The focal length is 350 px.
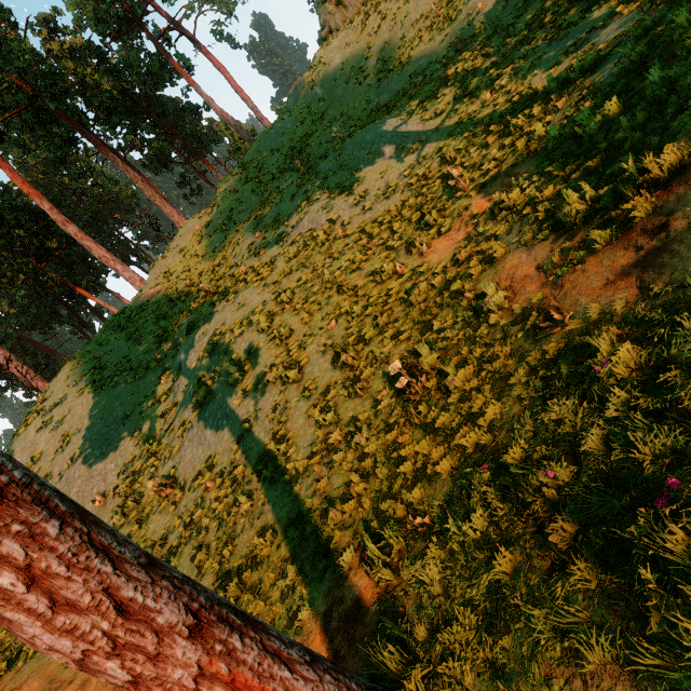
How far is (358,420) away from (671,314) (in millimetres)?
4757

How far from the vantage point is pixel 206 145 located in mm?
45969

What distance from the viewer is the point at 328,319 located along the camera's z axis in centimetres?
969

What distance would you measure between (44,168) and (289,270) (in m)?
62.1

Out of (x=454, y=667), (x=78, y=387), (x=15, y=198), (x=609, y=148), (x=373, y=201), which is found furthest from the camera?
(x=15, y=198)

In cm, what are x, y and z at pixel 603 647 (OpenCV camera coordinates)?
(171, 200, 229)

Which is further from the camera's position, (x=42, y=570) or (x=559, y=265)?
(x=559, y=265)

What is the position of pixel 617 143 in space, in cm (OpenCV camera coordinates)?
(426, -318, 543)

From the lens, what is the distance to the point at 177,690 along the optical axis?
212cm

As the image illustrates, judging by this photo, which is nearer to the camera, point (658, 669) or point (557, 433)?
point (658, 669)

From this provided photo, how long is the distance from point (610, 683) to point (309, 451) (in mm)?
5437

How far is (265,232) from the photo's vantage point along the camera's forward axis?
18.1 m

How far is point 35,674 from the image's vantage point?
24.5 ft

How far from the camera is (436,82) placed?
611 inches

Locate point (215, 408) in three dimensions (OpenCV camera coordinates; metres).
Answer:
(-3.91, 1.90, 10.38)

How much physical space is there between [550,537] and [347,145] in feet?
58.1

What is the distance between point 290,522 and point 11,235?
39.0 meters

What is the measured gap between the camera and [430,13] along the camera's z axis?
60.6ft

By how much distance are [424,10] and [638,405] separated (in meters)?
26.4

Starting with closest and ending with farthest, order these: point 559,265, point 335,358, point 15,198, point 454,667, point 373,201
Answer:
1. point 454,667
2. point 559,265
3. point 335,358
4. point 373,201
5. point 15,198

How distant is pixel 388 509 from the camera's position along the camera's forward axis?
15.8ft

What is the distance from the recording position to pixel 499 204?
7.84 meters

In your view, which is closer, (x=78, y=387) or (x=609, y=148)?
(x=609, y=148)
